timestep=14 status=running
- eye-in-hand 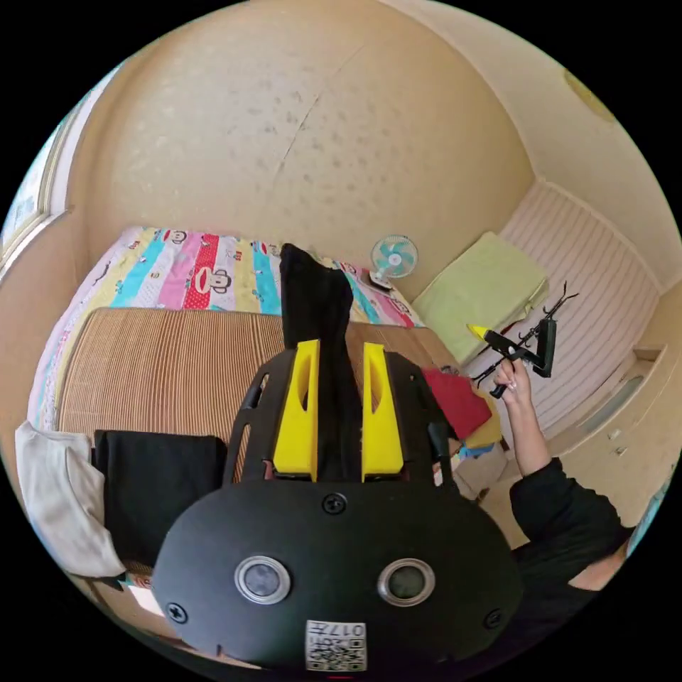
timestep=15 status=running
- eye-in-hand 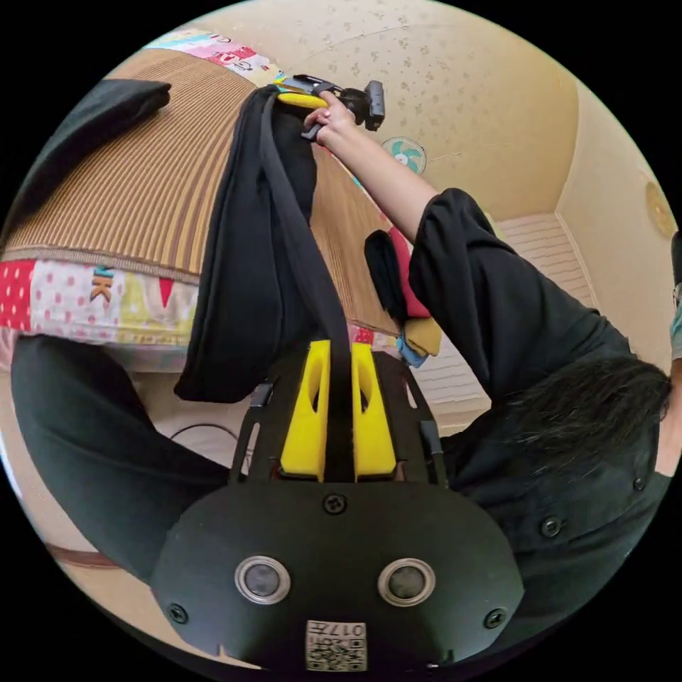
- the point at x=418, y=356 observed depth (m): 0.906
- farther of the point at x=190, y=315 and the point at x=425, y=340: point at x=425, y=340
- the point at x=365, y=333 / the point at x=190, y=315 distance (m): 0.471
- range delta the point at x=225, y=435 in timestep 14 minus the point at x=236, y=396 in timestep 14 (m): -0.113
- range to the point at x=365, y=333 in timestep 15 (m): 0.595
